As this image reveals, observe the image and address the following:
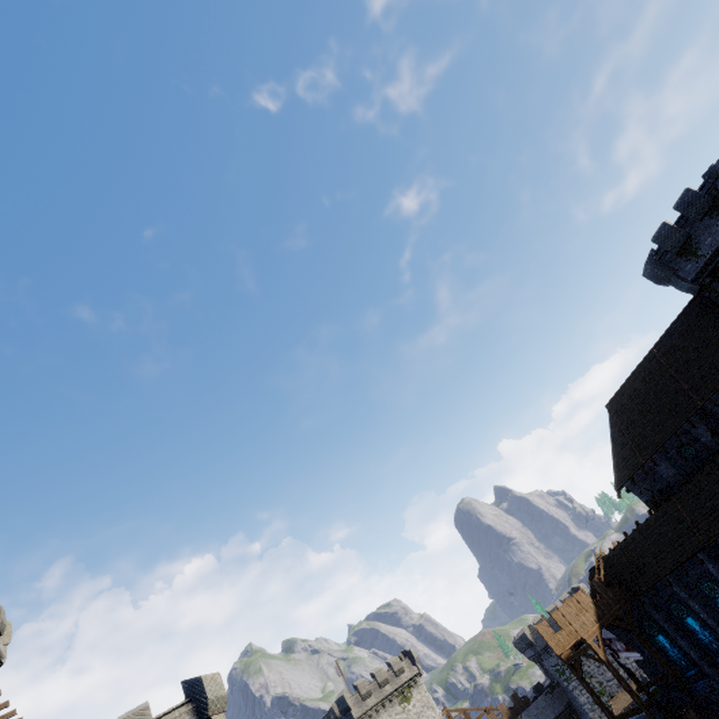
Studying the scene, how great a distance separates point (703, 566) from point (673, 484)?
220 inches

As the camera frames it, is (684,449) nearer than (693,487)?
No

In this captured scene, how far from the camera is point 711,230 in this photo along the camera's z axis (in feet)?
86.7

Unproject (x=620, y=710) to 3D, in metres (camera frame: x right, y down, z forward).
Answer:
(31.85, 42.88, 48.73)

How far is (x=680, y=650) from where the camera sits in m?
28.1

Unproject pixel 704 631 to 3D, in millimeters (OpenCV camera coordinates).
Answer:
(22995, 18179, 26742)

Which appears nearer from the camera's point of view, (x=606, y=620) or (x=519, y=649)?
(x=606, y=620)

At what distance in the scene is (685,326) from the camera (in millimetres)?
30525

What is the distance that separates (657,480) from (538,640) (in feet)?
124

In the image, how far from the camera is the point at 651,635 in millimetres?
29617

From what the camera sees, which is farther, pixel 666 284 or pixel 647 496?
pixel 647 496

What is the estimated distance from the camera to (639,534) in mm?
30722

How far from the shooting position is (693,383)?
28.7 m

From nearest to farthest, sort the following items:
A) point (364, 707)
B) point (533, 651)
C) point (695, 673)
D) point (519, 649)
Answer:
point (695, 673) → point (364, 707) → point (533, 651) → point (519, 649)

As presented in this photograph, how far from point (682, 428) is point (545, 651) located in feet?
140

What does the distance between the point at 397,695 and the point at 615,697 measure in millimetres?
27231

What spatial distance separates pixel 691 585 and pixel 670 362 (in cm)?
1533

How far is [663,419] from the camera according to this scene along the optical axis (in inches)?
1195

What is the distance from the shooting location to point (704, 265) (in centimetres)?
2685

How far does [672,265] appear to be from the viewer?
28361 millimetres

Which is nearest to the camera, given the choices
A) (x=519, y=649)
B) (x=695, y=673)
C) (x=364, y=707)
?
(x=695, y=673)

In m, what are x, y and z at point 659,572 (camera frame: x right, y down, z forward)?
(20.90, 14.94, 28.33)

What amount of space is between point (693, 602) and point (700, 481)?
7.99m
